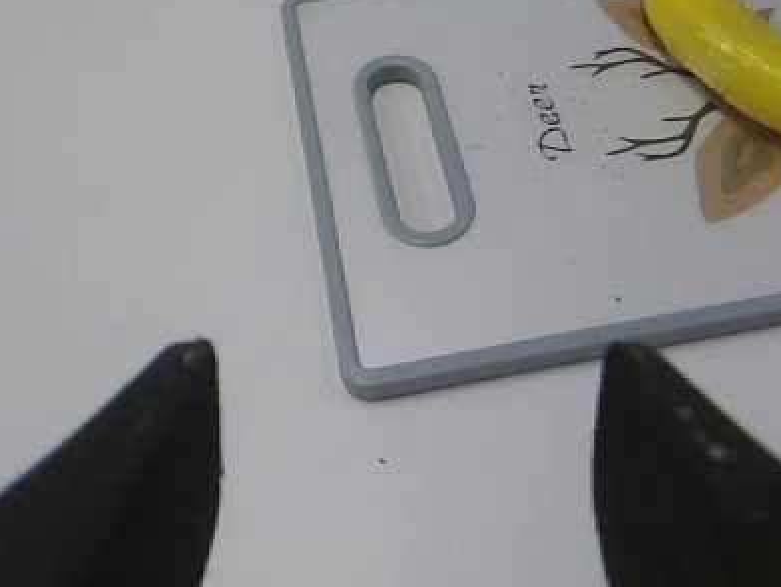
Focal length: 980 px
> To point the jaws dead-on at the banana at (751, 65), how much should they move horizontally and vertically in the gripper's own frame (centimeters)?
Right 15.0 cm; down 4.0 cm
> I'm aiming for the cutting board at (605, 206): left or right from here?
Right
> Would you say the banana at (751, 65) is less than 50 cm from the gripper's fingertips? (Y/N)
Y
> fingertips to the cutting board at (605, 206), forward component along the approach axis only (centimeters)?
About 28.7 cm
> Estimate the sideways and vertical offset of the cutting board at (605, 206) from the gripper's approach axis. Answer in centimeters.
Right 8.8 cm; down 9.6 cm
